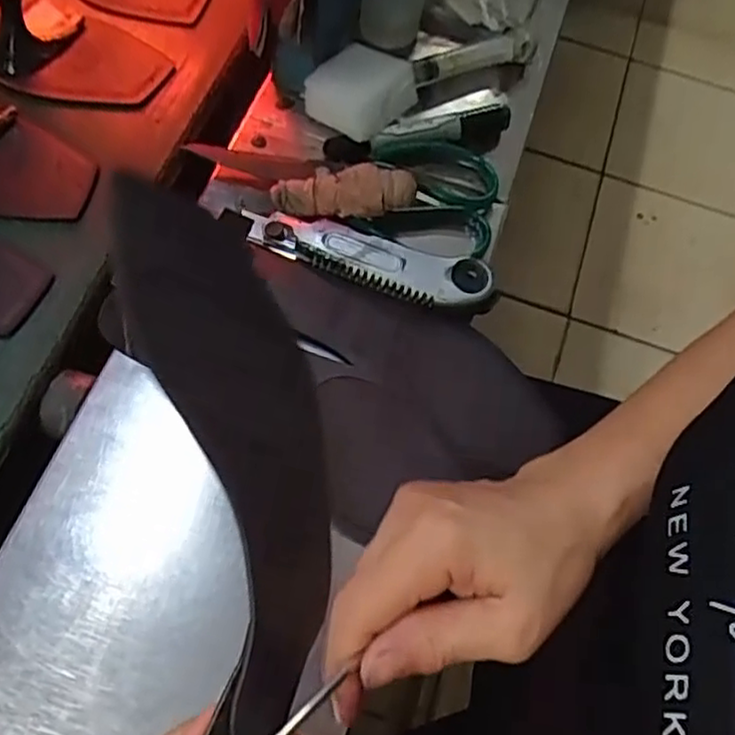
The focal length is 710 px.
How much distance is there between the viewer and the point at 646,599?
0.254 metres

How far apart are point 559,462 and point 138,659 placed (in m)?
0.225

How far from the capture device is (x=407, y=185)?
17.62 inches

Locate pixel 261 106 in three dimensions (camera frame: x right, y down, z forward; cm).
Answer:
(-7.9, -19.4, 52.0)

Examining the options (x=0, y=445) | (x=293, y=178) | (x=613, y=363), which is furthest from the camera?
(x=613, y=363)

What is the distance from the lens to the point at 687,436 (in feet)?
0.969

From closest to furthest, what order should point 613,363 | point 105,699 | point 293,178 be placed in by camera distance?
point 105,699 → point 293,178 → point 613,363

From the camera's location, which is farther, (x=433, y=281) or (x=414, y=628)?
(x=433, y=281)

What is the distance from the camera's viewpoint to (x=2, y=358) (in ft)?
1.411

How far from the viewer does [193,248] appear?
30.2 centimetres

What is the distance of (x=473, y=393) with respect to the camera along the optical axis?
43.1 cm

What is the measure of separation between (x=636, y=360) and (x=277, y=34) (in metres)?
1.260

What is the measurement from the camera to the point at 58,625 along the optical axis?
0.353 meters

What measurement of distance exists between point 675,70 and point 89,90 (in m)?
1.753

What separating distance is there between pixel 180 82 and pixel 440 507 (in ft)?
1.357

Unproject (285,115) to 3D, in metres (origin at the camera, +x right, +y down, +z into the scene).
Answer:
(-0.060, -0.186, 0.516)

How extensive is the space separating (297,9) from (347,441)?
275 mm

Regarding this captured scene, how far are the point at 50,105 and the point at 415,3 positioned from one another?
0.294 metres

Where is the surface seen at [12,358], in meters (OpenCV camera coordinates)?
(-0.216, -0.006, 0.429)

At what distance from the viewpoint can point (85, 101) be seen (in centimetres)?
50.7

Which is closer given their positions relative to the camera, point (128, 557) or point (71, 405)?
point (128, 557)

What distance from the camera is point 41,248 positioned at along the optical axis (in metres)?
0.460

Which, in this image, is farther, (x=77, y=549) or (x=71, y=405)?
(x=71, y=405)
